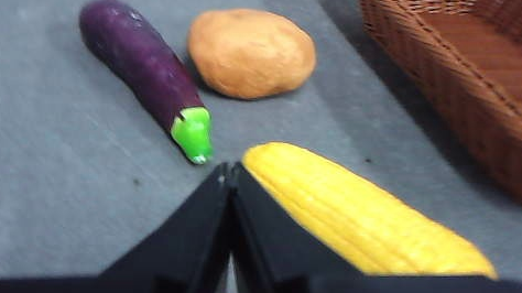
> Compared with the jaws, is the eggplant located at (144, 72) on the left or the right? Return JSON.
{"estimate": "left"}
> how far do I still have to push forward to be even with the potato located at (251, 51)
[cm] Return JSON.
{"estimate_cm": 19.6}
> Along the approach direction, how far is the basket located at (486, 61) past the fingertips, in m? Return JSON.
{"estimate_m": 0.307}
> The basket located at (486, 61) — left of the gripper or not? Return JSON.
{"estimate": false}
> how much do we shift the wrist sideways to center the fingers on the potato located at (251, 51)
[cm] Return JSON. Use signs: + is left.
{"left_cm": -1.4}
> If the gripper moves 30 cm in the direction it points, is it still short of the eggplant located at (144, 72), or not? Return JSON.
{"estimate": false}
